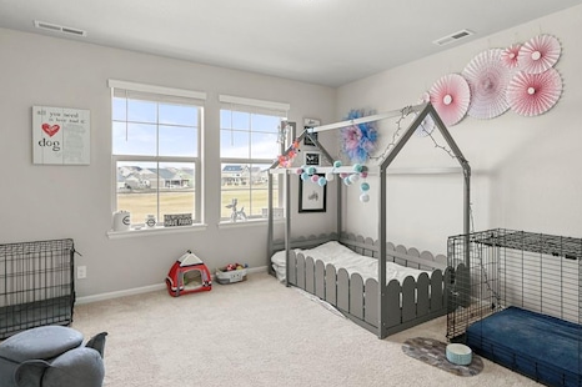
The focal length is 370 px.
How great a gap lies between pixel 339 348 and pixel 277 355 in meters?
0.41

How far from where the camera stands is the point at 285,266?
399 centimetres

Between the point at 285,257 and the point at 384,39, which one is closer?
the point at 384,39

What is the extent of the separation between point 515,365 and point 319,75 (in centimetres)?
343

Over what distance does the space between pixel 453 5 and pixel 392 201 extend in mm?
2149

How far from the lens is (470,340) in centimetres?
245

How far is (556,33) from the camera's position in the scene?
251cm

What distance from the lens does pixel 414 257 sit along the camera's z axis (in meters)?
3.62

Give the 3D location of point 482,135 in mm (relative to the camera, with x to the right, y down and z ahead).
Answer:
(1700, -515, 3115)

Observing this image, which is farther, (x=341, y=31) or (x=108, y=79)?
(x=108, y=79)

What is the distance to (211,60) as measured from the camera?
12.8 feet

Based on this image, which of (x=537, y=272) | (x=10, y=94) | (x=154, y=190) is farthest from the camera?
(x=154, y=190)

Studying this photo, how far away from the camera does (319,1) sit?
2.51m

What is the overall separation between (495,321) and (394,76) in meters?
2.68

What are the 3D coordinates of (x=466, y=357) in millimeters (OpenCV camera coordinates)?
(1088, 1010, 2254)

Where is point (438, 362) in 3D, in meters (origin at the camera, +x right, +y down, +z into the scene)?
(0.93, 1.06, 2.31)

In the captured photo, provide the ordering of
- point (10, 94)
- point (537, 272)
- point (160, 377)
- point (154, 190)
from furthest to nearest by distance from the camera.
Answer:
point (154, 190) > point (10, 94) > point (537, 272) > point (160, 377)

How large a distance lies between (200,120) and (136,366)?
246 cm

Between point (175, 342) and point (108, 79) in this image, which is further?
point (108, 79)

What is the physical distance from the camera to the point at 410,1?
245cm

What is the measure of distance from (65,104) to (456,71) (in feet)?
11.6

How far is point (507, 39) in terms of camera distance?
284 cm

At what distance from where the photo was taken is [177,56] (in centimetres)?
382
